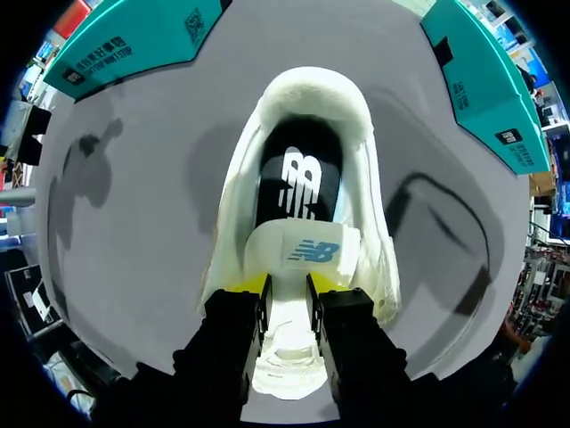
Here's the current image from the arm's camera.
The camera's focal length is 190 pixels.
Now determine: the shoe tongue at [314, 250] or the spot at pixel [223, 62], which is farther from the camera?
The spot at pixel [223, 62].

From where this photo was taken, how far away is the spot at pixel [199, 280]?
17.3 centimeters.

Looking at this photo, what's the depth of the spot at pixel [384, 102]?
18.4 centimeters.

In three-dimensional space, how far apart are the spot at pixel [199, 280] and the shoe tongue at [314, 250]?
13.8 centimeters.

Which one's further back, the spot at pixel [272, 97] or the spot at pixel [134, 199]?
The spot at pixel [134, 199].

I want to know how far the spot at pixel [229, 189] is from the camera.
9.5 centimeters.

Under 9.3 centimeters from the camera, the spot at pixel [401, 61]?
No.

